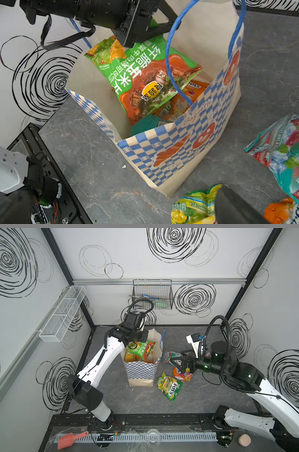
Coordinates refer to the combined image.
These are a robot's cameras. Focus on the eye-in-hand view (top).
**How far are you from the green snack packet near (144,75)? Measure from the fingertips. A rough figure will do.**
0.19 metres

